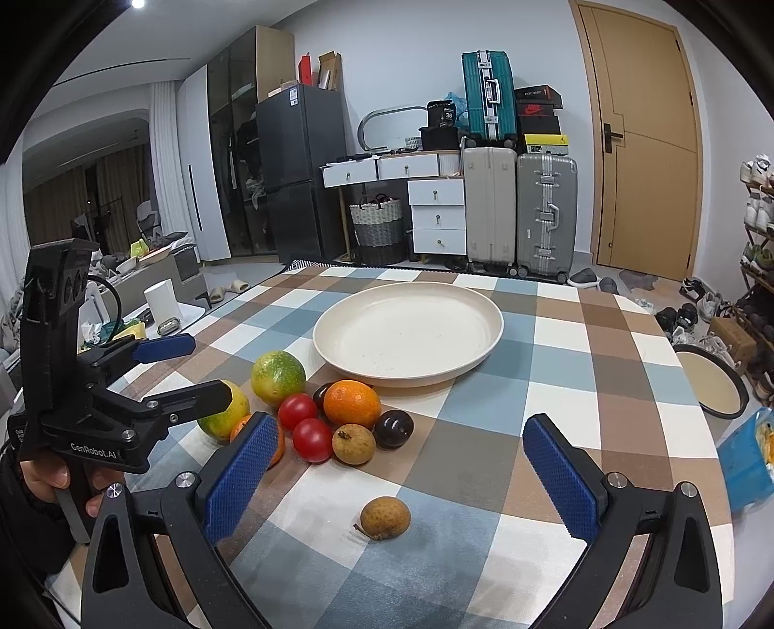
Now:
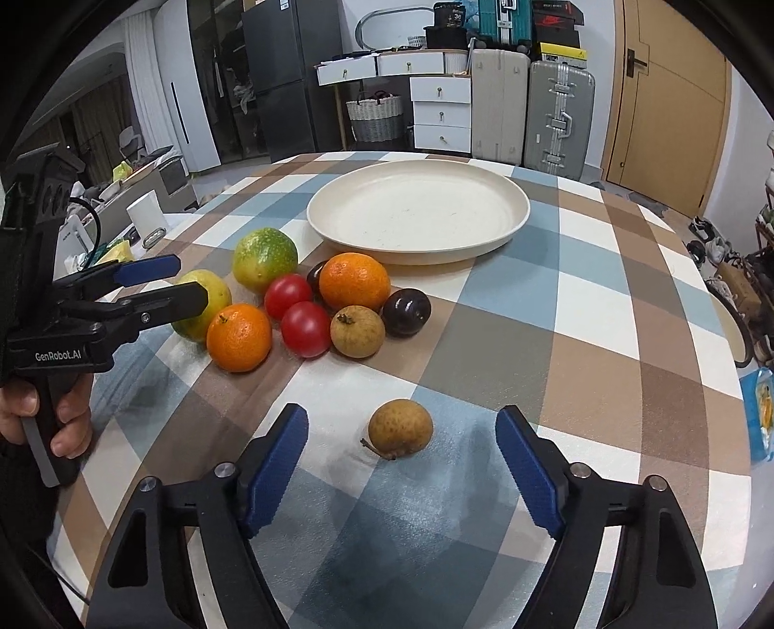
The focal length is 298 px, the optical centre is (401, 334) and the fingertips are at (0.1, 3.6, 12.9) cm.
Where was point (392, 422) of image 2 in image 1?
[378, 512]
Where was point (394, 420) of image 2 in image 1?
[379, 511]
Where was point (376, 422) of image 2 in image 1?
[365, 512]
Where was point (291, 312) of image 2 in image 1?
[301, 426]
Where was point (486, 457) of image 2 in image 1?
[457, 539]
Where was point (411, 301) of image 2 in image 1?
[397, 420]
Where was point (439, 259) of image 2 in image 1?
[422, 382]
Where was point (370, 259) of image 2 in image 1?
[364, 386]
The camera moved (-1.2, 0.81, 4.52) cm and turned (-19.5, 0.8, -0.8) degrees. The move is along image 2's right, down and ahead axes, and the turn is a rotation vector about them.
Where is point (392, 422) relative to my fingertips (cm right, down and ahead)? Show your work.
Same point in image 1: (378, 512)
Lens distortion: too large to triangulate
Depth ≈ 11.9 cm
Right of the camera ≈ -0.4 cm
Down from the camera ≈ 3.7 cm
From the fingertips = (right, down, depth) - fingertips = (-0.4, 3.7, 11.9) - (0.1, 3.6, 12.9) = (-0.5, 0.1, -1.0) cm
Between the fingers? yes
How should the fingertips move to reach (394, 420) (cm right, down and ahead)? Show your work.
Same point in image 1: (379, 511)
Lens distortion: too large to triangulate
Depth ≈ 11.9 cm
Right of the camera ≈ -0.3 cm
Down from the camera ≈ 3.6 cm
From the fingertips = (right, down, depth) - fingertips = (-0.3, 3.6, 11.9) - (0.1, 3.6, 12.9) = (-0.4, 0.0, -1.0) cm
Between the fingers? yes
